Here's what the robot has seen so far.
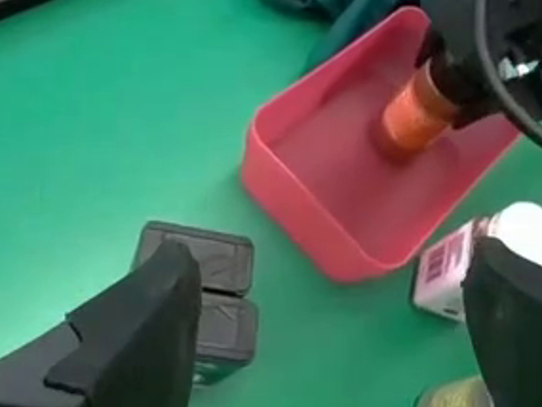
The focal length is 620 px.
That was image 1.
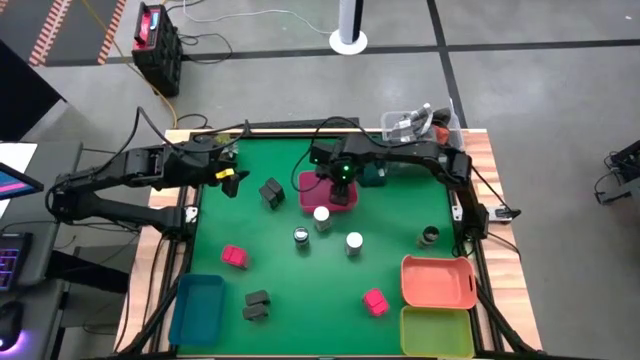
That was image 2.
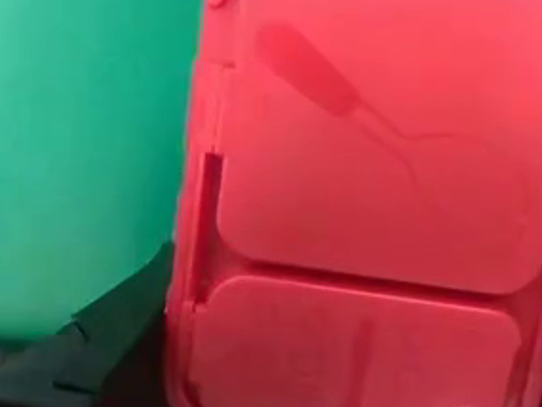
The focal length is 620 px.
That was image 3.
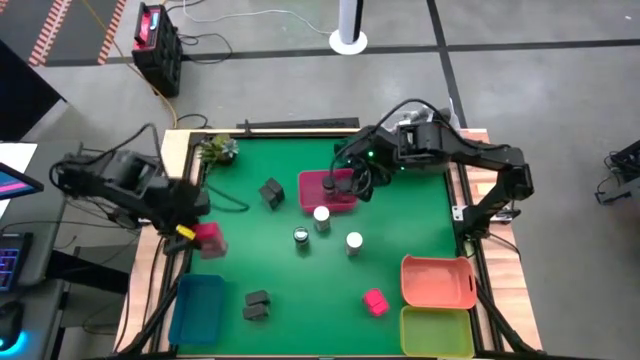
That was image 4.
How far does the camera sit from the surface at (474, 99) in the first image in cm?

38.9 centimeters

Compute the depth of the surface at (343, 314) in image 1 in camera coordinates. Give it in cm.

41.4 centimeters

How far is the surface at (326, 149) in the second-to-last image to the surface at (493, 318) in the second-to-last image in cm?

2.9 centimeters

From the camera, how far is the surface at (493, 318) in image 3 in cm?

7.5 centimeters

